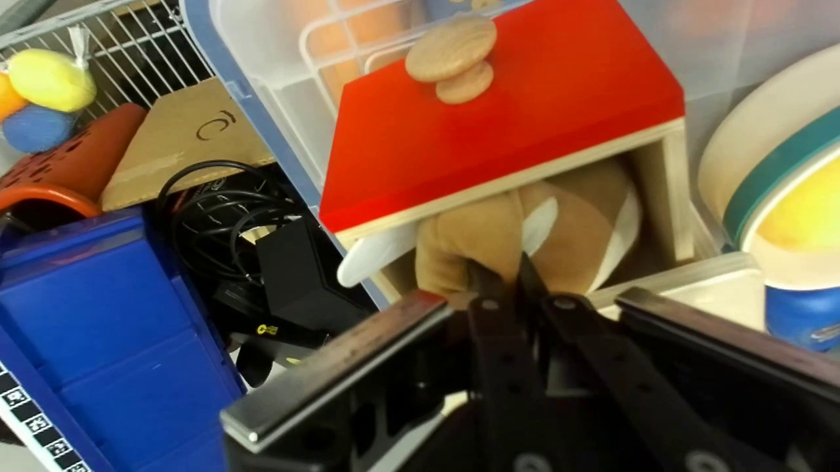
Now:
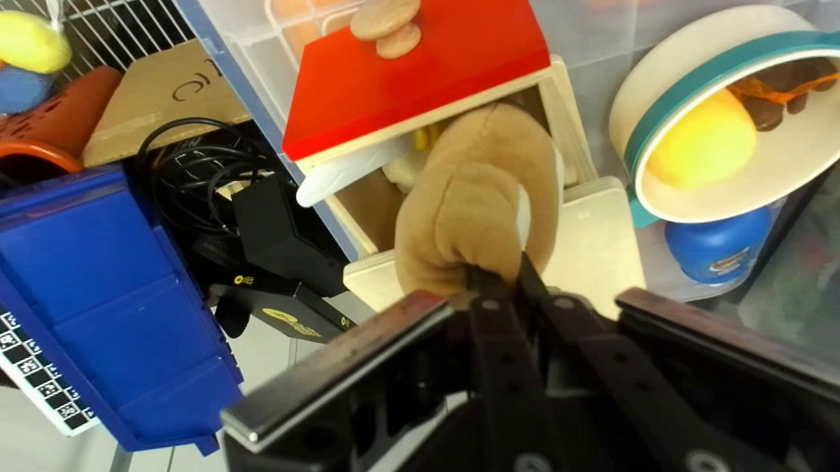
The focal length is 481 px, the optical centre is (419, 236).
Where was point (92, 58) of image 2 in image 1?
[116, 94]
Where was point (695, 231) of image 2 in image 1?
[800, 295]
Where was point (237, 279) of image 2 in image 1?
[260, 329]
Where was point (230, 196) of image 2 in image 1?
[254, 241]
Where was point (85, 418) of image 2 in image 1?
out of view
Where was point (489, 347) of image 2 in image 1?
on the gripper
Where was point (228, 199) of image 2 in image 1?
[251, 243]
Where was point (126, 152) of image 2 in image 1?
[146, 195]
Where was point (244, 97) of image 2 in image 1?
[272, 144]
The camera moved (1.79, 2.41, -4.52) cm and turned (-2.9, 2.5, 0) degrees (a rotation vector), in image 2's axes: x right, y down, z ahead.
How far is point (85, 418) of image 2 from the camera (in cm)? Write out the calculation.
Match in image 1: out of view, so can't triangulate
Estimated depth: about 59.3 cm
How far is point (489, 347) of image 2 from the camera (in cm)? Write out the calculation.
Match in image 1: it moves with the camera, so can't triangulate
Estimated depth: about 10.0 cm
